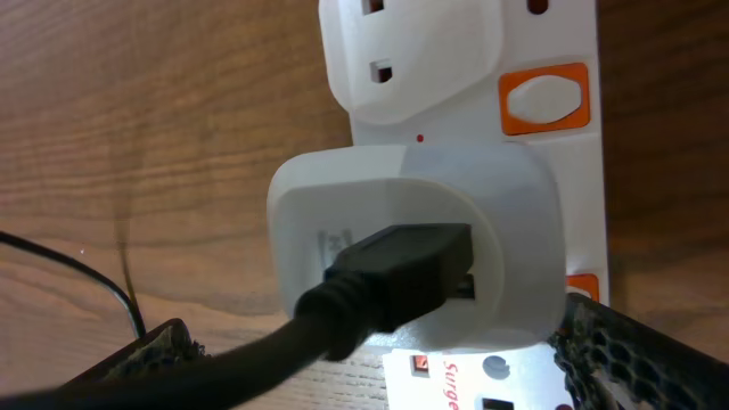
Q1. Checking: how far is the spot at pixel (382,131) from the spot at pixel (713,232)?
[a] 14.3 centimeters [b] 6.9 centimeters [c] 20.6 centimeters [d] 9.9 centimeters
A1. d

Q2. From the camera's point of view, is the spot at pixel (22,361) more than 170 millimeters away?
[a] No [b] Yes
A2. b

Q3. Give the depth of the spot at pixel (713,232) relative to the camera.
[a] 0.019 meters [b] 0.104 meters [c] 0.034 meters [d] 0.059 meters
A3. b

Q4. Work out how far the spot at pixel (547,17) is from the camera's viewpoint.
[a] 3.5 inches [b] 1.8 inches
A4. a

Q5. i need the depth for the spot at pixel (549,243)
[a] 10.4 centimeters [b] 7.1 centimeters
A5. b

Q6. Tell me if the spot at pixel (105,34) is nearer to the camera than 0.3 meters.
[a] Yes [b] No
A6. a

